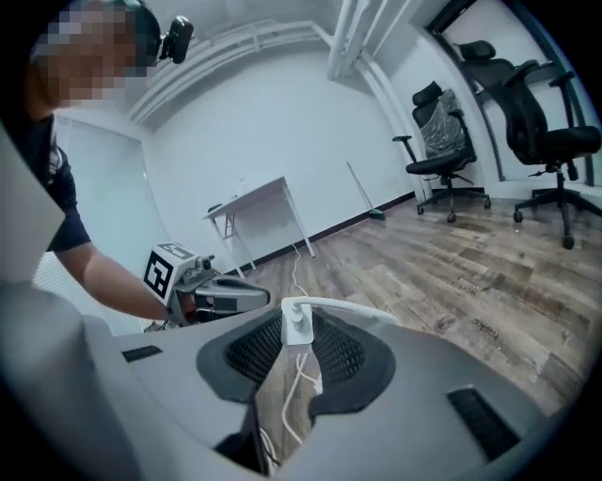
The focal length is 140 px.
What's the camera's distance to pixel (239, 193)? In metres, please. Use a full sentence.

From the lens, pixel (239, 193) is about 1.71 m away.

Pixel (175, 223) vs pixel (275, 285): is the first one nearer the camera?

No

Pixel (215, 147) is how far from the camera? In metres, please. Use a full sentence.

In this image, the depth of pixel (215, 147) is roughly 1.57 m.

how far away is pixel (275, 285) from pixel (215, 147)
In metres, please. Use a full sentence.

The segment joining pixel (215, 147) and pixel (275, 285) has a length of 1.91 m.

